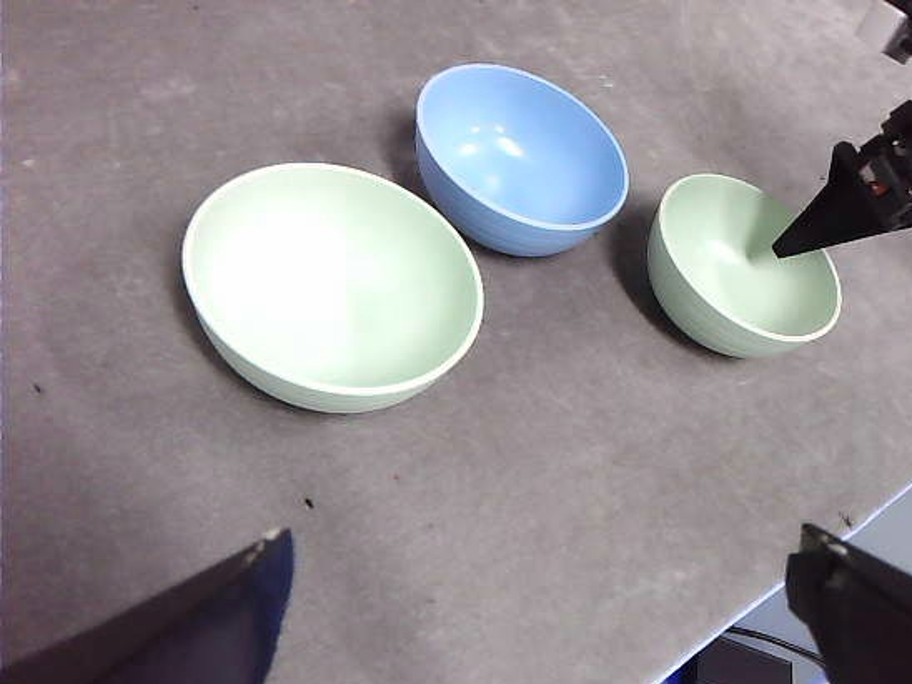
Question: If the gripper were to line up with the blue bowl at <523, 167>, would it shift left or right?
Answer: Should be left.

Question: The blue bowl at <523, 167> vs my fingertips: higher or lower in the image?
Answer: In the image, the blue bowl at <523, 167> appears higher than the fingertips.

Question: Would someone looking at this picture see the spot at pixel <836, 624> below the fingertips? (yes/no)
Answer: Yes.

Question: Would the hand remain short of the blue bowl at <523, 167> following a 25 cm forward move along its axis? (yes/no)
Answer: Yes

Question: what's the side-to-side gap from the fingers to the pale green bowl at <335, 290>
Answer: Looks like 11.3 cm left.

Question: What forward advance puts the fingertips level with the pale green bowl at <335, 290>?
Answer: That'd be 28.7 cm.

